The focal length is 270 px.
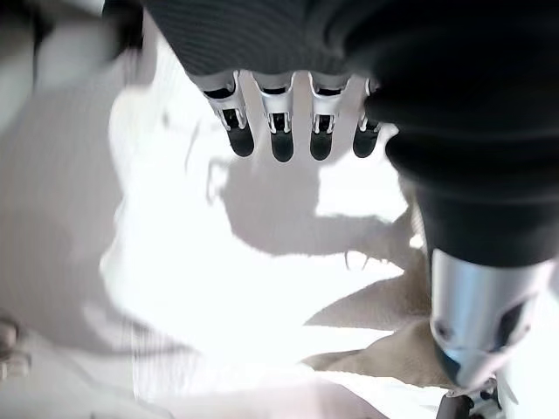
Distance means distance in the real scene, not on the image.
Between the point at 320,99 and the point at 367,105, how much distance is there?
0.301 feet

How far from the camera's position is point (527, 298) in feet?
0.327

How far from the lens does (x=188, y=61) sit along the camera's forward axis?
0.364 ft

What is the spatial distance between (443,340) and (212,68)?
15.9 cm

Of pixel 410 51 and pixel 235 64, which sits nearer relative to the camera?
pixel 410 51

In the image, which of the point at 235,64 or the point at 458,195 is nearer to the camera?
the point at 458,195

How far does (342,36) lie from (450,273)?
0.088 metres

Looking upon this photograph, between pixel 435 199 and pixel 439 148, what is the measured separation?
0.016 meters

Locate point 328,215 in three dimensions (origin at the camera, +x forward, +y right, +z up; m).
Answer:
(0.386, 0.061, 0.014)

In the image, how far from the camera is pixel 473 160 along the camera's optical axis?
0.064 m

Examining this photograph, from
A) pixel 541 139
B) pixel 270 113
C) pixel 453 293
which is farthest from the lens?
pixel 270 113

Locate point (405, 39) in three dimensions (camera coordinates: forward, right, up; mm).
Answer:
(61, 27, 42)

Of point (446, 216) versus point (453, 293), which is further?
point (453, 293)

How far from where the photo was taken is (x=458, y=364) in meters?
0.136

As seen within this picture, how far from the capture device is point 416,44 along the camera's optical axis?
2.26 inches

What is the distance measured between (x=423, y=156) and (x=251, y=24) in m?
0.063

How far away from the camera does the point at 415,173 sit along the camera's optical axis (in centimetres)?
7.5

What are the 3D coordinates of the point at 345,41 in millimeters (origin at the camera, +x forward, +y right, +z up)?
(75, 16, 50)

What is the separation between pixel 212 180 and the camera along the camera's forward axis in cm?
37.1

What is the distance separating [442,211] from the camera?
8.0cm

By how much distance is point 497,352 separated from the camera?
0.121 metres

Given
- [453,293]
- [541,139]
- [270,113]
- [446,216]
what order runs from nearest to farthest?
[541,139] → [446,216] → [453,293] → [270,113]

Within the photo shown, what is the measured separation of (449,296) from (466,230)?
0.048 meters
